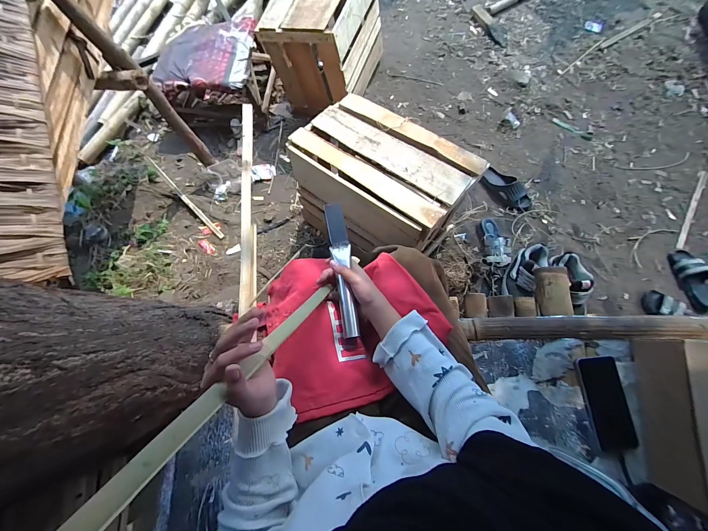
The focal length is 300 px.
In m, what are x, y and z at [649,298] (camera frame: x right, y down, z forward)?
(1.124, 0.126, 1.152)

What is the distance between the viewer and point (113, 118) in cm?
154.6

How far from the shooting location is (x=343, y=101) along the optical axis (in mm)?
996

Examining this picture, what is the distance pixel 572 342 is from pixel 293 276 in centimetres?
56.2

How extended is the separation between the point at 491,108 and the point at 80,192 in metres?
1.86

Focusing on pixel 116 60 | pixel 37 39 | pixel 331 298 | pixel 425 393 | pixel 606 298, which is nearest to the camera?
pixel 425 393

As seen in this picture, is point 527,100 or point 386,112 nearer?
point 386,112

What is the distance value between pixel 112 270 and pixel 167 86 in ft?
2.78

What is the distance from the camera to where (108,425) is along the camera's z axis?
1.221ft

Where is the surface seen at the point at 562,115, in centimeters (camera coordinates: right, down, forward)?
(100.4, -72.0, 145.7)

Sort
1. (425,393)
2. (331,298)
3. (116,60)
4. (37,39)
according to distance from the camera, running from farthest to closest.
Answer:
1. (116,60)
2. (37,39)
3. (331,298)
4. (425,393)

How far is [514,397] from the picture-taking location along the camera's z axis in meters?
0.58

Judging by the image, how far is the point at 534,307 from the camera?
63.0 cm

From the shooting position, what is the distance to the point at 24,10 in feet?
2.25

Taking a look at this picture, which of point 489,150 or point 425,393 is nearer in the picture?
point 425,393

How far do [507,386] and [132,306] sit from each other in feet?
2.37

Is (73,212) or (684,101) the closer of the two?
(73,212)

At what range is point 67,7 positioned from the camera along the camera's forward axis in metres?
0.77

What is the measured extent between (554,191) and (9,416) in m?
1.65

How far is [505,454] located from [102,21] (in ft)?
4.81

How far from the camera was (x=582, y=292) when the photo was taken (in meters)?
1.08

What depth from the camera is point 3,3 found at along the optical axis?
665mm

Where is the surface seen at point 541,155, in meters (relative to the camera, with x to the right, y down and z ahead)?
(0.862, -0.506, 1.396)
